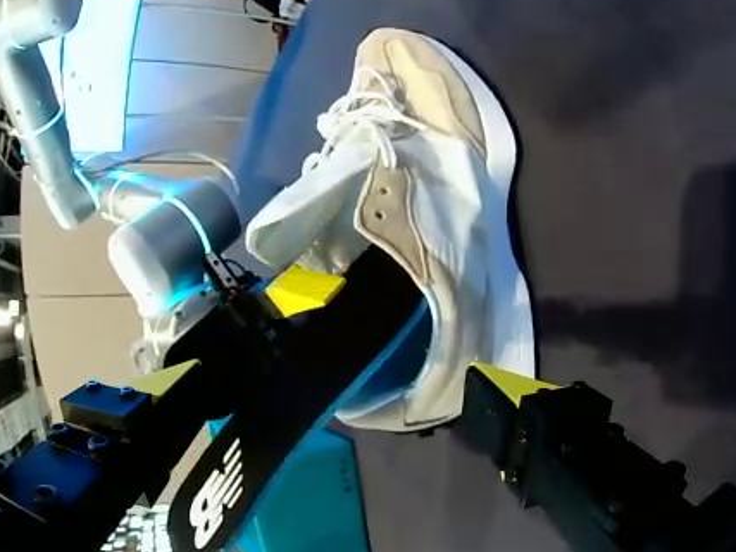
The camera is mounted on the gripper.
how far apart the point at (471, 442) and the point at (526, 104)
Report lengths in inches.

9.8 in

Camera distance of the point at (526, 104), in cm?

20.0 cm

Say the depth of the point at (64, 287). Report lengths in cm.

163.2 cm

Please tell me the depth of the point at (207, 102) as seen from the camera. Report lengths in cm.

211.8 cm

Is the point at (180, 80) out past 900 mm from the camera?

yep

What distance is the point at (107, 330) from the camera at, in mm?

1804 mm

